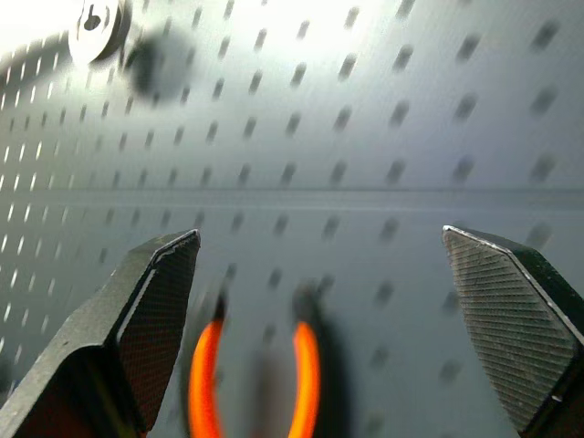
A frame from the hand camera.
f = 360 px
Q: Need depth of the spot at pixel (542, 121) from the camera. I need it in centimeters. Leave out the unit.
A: 13.3
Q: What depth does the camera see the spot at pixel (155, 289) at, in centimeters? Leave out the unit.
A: 7.0
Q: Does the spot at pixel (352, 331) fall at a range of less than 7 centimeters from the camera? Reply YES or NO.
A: NO.
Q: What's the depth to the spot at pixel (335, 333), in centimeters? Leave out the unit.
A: 15.1
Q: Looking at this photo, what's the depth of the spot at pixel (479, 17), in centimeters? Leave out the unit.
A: 14.6
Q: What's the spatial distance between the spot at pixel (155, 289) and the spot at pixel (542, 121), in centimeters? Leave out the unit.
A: 14.5
